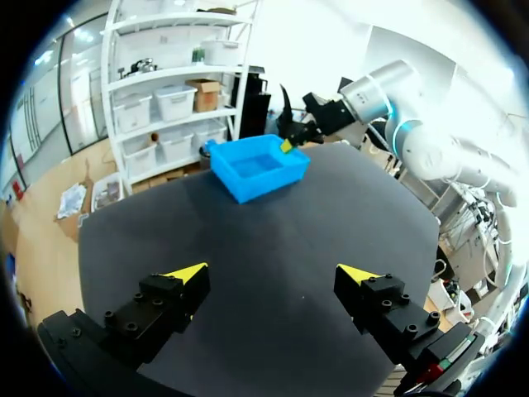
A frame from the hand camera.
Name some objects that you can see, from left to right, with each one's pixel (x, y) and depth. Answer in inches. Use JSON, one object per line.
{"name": "clear plastic storage box", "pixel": [139, 154], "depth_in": 41.4}
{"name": "brown cardboard box", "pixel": [143, 185], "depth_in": 49.5}
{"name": "white metal shelf", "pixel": [156, 123], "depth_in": 38.8}
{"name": "brown cardboard box", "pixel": [158, 180], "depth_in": 52.3}
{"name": "white metal shelf", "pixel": [163, 165], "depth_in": 50.6}
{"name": "clear plastic storage box", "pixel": [175, 102], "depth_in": 38.0}
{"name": "clear plastic storage box", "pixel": [176, 145], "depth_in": 49.5}
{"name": "brown cardboard box", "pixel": [178, 173], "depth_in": 56.9}
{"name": "brown cardboard box", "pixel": [206, 99], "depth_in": 45.4}
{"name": "clear plastic storage box", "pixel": [212, 129], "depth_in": 60.1}
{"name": "blue plastic bin", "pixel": [250, 168], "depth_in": 19.8}

